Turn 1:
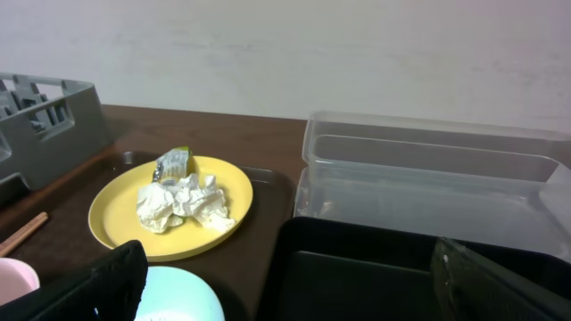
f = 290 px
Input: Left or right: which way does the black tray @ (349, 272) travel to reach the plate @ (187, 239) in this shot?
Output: left
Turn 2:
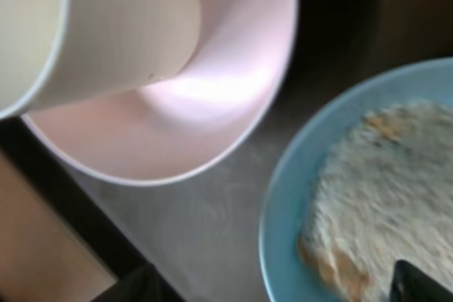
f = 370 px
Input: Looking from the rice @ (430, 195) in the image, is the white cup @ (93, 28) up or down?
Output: up
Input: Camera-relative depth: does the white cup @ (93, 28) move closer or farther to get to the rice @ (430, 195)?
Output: farther
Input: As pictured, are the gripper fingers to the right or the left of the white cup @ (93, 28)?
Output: right
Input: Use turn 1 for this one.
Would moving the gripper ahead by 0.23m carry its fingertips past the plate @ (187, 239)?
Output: yep
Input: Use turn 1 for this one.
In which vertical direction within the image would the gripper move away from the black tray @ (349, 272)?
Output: up
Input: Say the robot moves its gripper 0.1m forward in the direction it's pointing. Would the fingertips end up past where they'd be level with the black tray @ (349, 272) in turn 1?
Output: nope
